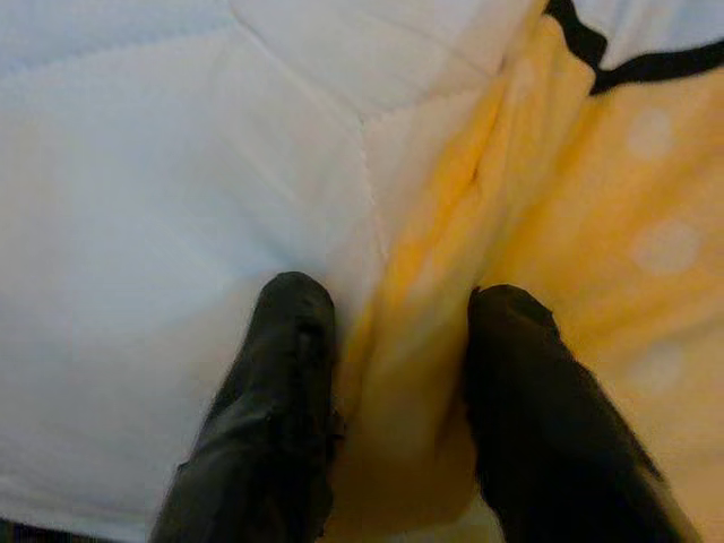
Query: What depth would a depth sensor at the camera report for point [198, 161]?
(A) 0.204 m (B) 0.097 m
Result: (B) 0.097 m
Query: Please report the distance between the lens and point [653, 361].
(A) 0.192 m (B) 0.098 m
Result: (B) 0.098 m
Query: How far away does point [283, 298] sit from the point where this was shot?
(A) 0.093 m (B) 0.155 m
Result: (A) 0.093 m
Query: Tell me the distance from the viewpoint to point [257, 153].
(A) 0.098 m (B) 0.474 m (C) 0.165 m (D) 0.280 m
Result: (A) 0.098 m
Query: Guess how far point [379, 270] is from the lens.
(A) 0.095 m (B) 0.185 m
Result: (A) 0.095 m
